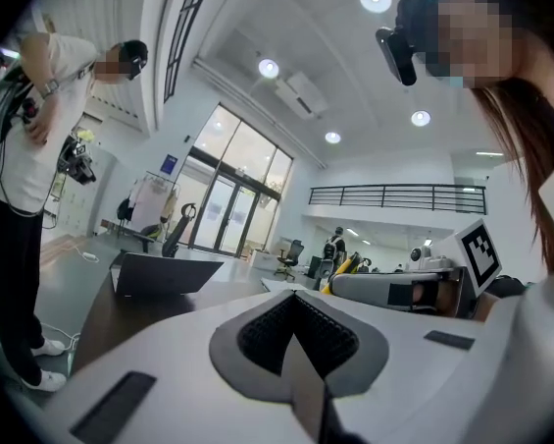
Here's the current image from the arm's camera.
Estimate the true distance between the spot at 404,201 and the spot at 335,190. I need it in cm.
The distance is about 236.0 centimetres.
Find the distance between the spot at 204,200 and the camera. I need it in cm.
Depth: 381.0 centimetres.
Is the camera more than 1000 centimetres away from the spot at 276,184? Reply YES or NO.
NO
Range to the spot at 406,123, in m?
2.840 metres, roughly.
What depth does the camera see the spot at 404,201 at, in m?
Roughly 3.183 metres.
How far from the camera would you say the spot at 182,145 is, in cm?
I'd estimate 302.5 centimetres.
